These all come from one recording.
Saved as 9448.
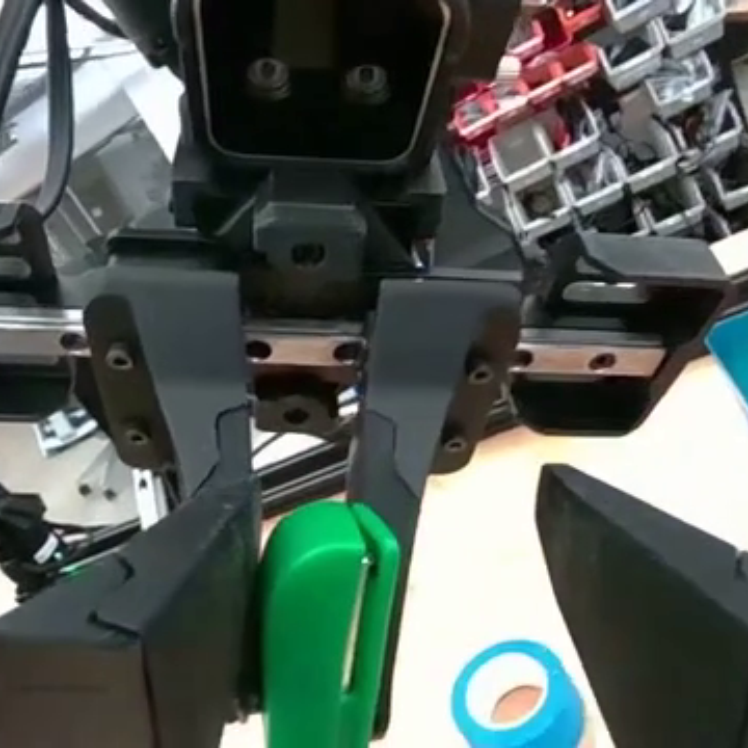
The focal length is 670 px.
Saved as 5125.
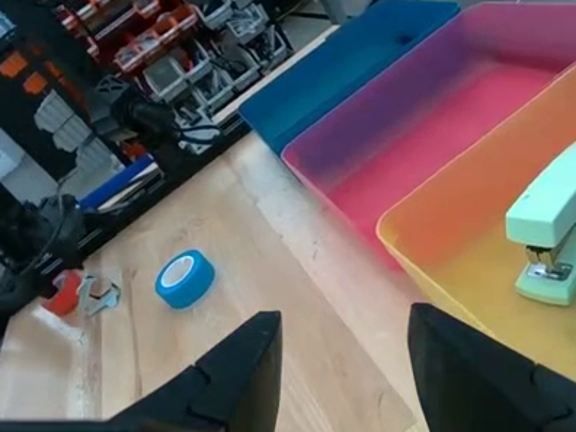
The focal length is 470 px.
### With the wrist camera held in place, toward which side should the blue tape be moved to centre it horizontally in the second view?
right

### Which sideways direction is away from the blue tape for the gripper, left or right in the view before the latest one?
left

